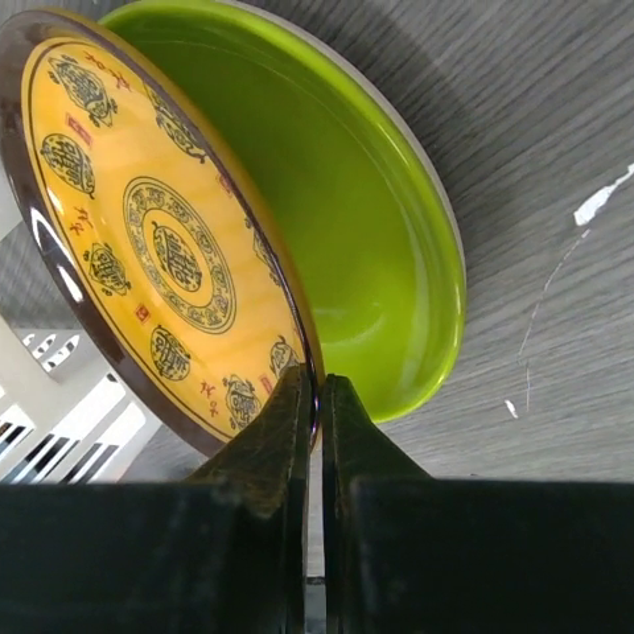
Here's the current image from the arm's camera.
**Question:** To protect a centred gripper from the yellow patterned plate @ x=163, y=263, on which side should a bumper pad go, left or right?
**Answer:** left

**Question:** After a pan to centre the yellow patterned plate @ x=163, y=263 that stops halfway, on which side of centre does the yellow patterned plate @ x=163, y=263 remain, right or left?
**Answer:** left

